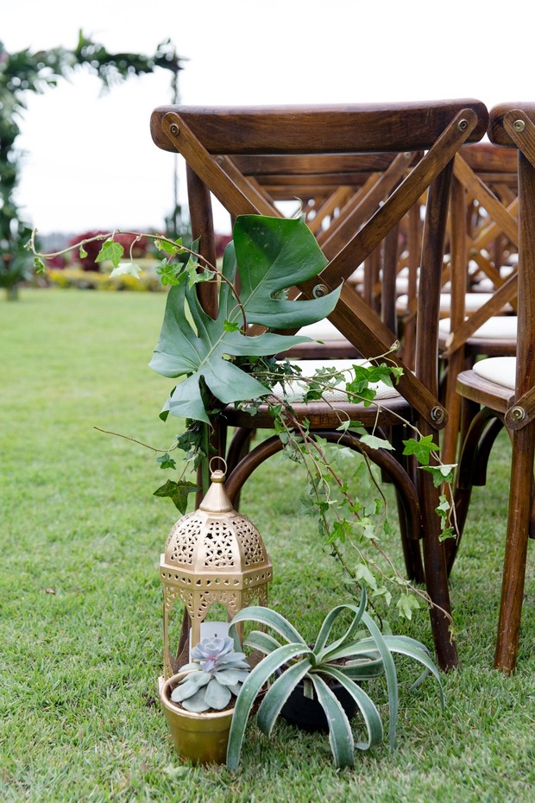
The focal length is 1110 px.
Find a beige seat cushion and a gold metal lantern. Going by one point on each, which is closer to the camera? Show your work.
Beige seat cushion: at (487, 328), depth ≈ 274.7 cm
Gold metal lantern: at (211, 567), depth ≈ 165.1 cm
Compare the depths: 165.1 < 274.7
Closer: gold metal lantern
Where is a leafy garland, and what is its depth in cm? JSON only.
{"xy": [270, 388], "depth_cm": 172.5}
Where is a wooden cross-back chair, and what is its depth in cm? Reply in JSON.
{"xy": [349, 312], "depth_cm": 176.7}
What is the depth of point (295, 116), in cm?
168.4
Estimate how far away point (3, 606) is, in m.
2.127
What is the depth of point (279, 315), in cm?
167.1
